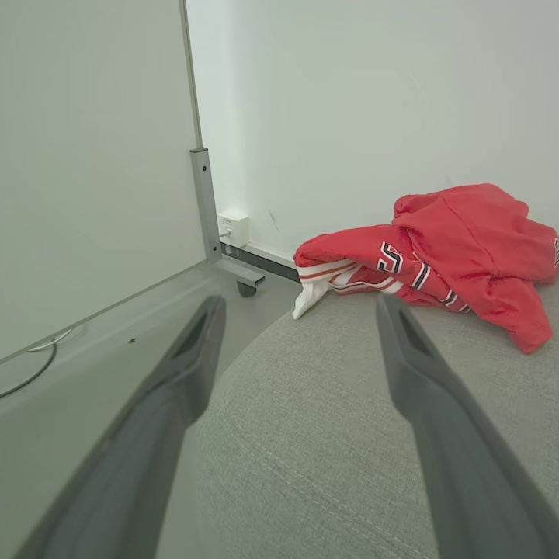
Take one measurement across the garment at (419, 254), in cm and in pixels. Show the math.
Physical span ≈ 24.5 cm
Opposite edges: (313, 239), (557, 275)
Apparent span = √((557 - 313)² + (275 - 239)²) = 247 px
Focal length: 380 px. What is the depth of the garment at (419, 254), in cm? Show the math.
Depth = focal length × physical span / apparent span = 380 × 24.5 / 247 = 37.7 cm
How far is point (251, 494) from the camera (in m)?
0.26
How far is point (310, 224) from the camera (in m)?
0.97
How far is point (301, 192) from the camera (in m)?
0.94
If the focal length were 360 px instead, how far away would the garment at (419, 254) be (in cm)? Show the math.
Depth = focal length × physical span / apparent span = 360 × 24.5 / 247 = 35.7 cm
